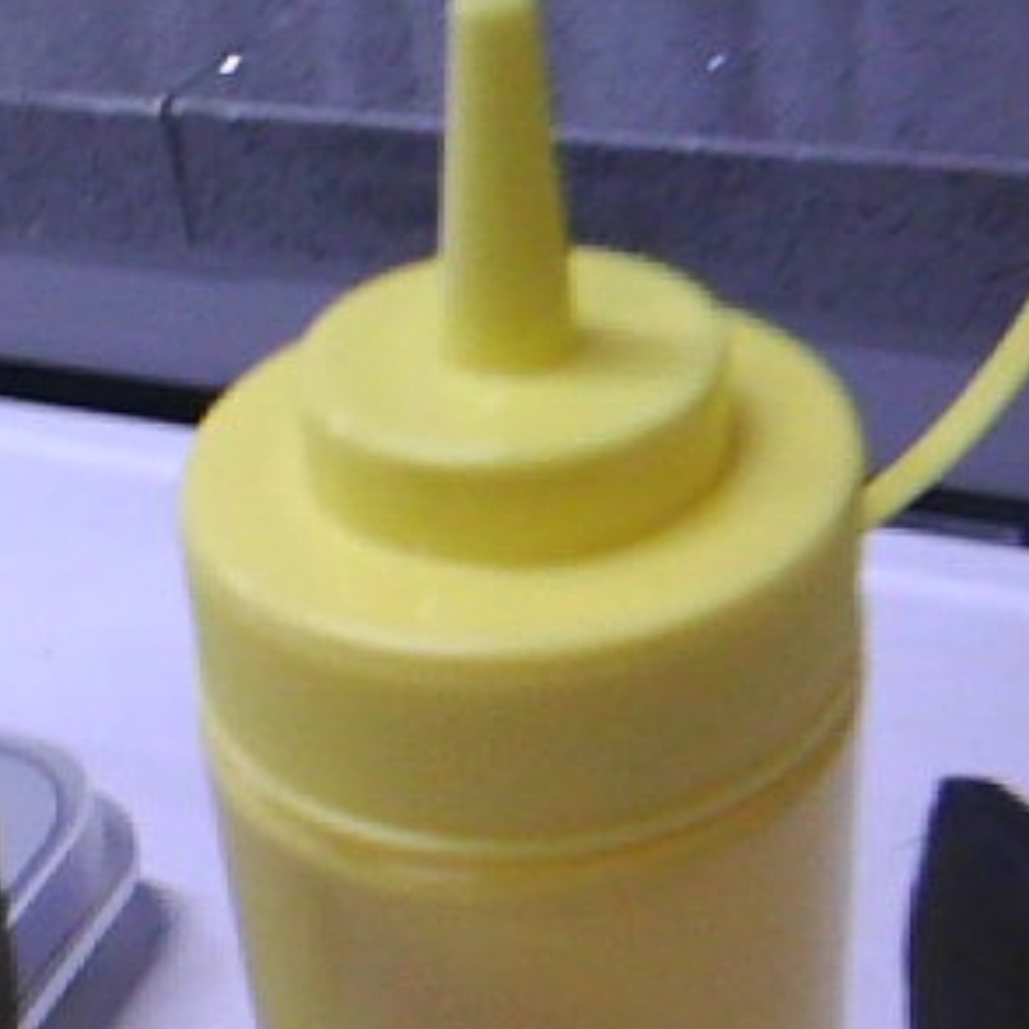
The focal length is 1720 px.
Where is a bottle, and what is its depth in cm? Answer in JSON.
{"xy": [523, 540], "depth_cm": 14.1}
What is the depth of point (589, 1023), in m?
0.157
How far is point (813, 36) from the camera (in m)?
0.439
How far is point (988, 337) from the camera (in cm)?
38.1
